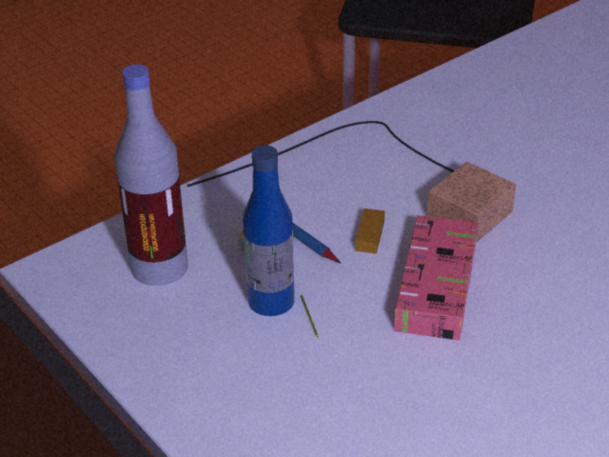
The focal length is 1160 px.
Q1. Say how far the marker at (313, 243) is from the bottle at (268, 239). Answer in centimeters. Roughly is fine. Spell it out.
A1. Eighteen centimetres

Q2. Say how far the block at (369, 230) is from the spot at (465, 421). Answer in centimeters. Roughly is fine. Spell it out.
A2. Thirty-four centimetres

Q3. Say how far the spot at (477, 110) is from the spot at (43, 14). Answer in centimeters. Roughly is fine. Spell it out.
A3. Two hundred twenty centimetres

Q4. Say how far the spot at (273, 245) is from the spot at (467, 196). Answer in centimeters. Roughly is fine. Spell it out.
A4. Thirty-two centimetres

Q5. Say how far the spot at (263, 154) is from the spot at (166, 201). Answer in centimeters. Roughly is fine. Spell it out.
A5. Sixteen centimetres

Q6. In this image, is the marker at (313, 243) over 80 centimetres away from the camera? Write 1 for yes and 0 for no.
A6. 1

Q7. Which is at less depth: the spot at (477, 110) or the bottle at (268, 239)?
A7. The bottle at (268, 239)

